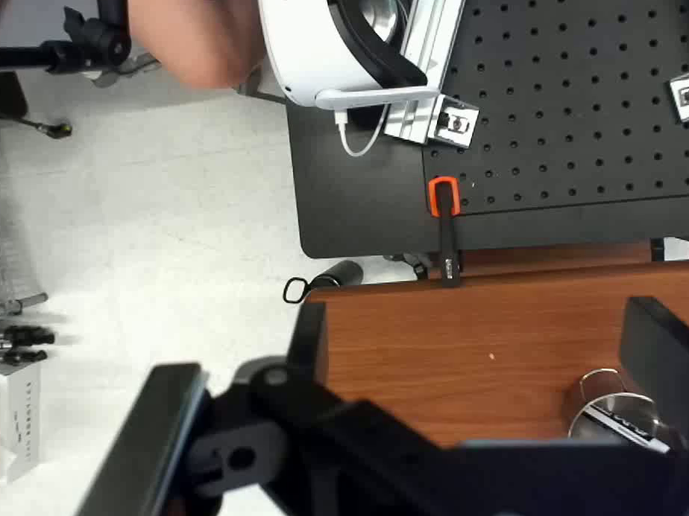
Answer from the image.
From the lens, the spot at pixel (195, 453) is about 102 millimetres away.
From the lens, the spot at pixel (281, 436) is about 109 millimetres away.
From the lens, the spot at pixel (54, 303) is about 1754 millimetres away.
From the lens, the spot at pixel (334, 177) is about 590 millimetres away.
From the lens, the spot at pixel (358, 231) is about 593 millimetres away.
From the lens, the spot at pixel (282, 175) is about 1506 millimetres away.
